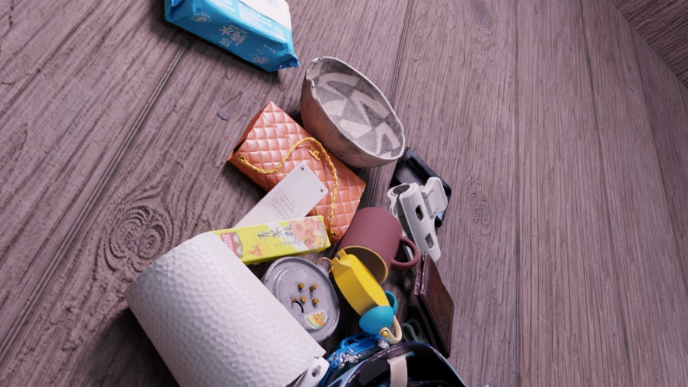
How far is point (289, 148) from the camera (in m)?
0.90
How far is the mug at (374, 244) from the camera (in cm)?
93.6
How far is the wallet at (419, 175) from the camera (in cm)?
113.9
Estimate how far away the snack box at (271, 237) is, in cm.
81.6
